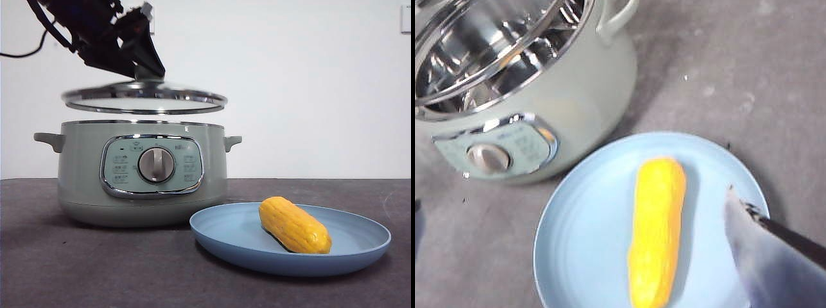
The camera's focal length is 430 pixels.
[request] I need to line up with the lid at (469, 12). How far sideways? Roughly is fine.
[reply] Should be 127 mm left.
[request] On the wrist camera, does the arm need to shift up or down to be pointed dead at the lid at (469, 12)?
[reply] Nudge it up.
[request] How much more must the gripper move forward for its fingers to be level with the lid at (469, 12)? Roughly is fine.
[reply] Estimated 414 mm.
